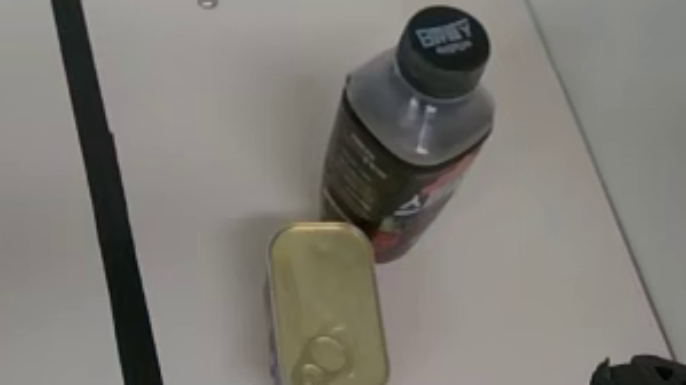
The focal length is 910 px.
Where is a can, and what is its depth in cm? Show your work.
Pixel: (326, 328)
Opposite edges: (270, 326), (380, 318)
Size in the image = sqrt((380 - 270)**2 + (326 - 318)**2) = 110 px
Actual size ~ 5.7 cm
Distance = focal length * actual size / size in the image = 910 * 5.7 / 110 = 47.2 cm
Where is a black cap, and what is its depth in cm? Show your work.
Pixel: (443, 51)
Opposite edges: (403, 32), (483, 72)
Size in the image = sqrt((483 - 403)**2 + (72 - 32)**2) = 89 px
Actual size ~ 3.9 cm
Distance = focal length * actual size / size in the image = 910 * 3.9 / 89 = 39.9 cm
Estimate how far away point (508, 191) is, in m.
0.574
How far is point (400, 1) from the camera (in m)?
0.618
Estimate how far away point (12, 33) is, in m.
0.550
